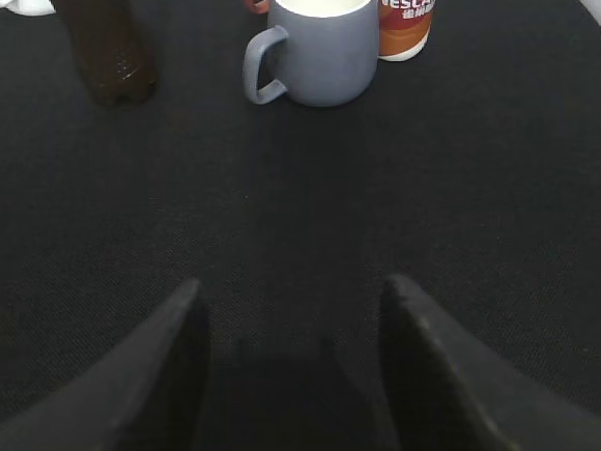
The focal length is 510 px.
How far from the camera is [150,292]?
30.0 centimetres

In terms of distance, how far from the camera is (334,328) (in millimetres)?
284

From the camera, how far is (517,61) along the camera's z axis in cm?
40.1

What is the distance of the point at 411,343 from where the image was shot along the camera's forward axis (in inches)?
3.77

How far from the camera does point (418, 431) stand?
0.311 ft

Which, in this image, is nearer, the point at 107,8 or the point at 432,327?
the point at 432,327

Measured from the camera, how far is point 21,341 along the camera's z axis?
0.940ft

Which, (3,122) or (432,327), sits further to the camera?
(3,122)

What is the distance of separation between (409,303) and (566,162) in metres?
0.293

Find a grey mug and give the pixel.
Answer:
(319, 43)

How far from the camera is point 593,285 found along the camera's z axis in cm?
29.2

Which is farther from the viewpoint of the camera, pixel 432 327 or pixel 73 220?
pixel 73 220

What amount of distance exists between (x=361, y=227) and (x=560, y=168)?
14.2cm

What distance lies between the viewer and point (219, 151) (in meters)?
0.360

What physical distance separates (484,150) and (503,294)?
11.0 centimetres

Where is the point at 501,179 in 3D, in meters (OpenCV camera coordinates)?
(0.132, -0.030, 0.337)

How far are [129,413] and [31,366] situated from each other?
248mm

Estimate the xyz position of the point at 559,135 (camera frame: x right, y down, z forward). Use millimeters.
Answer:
(181, -63, 357)
